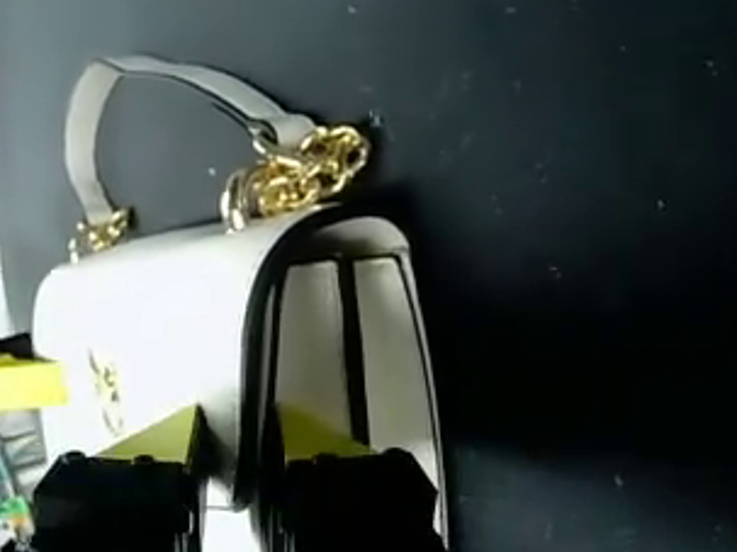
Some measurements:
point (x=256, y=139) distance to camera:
13.7 cm
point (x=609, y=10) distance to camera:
8.1 cm
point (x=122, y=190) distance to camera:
23.3 cm
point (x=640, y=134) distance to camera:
8.4 cm
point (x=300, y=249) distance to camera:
11.6 cm
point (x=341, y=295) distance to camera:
12.0 cm
